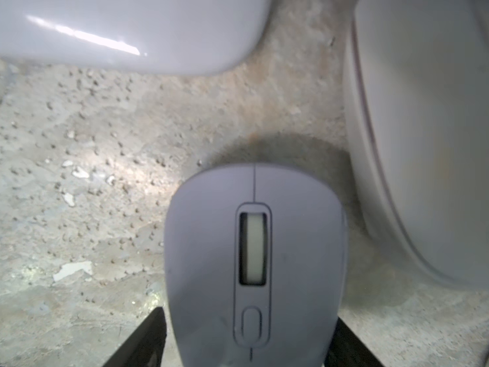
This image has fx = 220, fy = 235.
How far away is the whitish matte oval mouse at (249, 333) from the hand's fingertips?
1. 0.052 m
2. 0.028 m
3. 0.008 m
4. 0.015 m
2.

